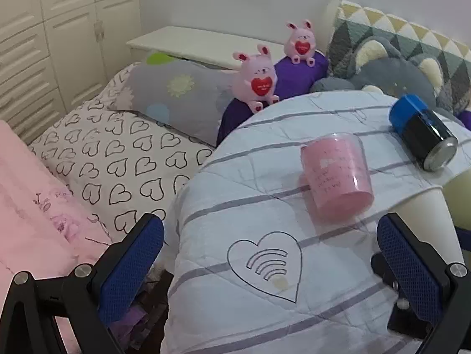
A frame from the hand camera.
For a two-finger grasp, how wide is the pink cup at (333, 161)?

approximately 6 centimetres

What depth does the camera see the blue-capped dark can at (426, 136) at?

approximately 30 centimetres

